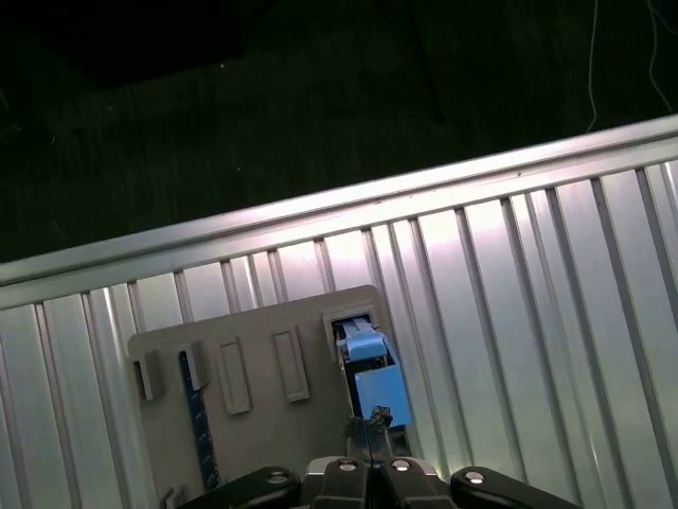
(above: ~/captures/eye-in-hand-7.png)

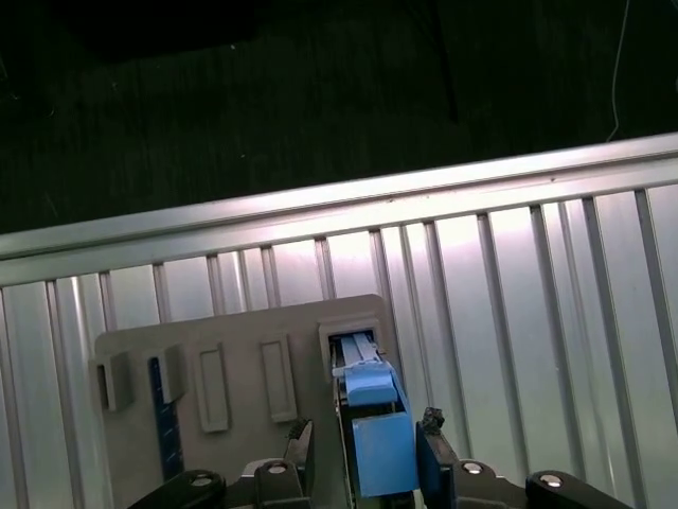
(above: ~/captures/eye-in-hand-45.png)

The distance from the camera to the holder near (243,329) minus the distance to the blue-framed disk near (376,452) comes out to 15.0 cm.
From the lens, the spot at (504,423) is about 30.0 cm away.
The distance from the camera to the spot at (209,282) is 30.2 cm.
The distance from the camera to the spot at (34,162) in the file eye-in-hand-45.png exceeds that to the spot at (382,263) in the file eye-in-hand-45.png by 81.2 cm.
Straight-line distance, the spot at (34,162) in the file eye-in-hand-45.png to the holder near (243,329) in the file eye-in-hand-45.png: 115.9 cm.
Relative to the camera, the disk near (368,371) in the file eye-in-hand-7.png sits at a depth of 18.8 cm.
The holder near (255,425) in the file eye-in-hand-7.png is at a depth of 33.3 cm.
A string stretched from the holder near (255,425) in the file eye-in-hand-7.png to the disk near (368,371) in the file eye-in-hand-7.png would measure 18.5 cm.
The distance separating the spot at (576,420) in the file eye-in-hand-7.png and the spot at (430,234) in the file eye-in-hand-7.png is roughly 19.4 cm.
